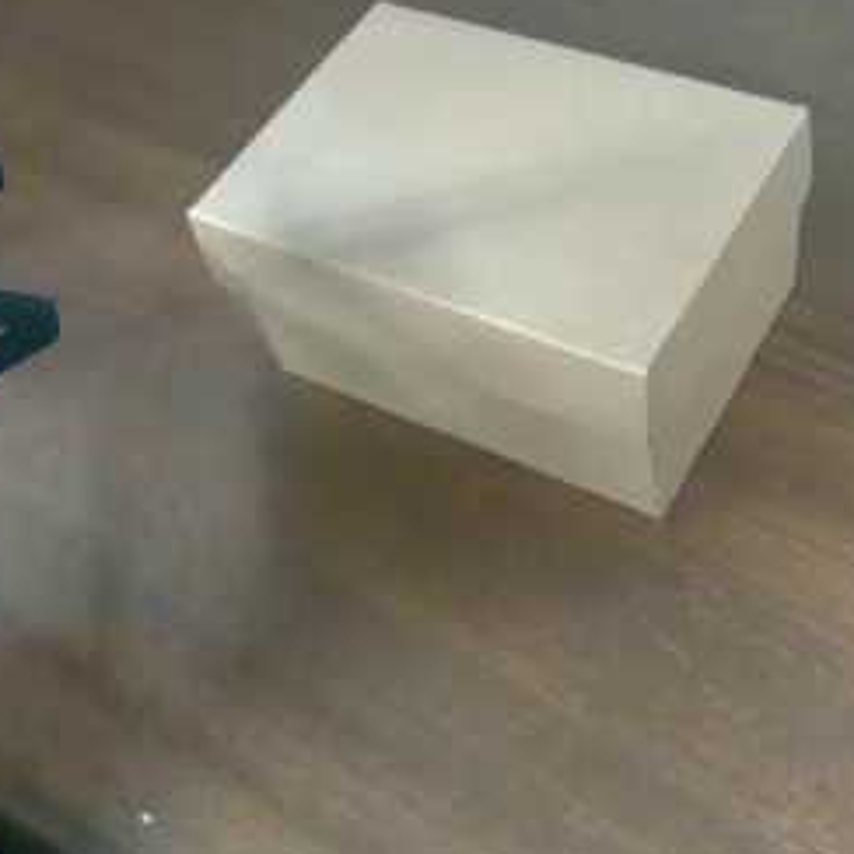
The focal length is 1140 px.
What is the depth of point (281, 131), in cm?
44.9
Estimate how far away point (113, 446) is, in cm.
51.1
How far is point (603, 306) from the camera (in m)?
0.381
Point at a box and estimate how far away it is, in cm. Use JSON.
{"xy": [498, 222], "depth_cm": 40.7}
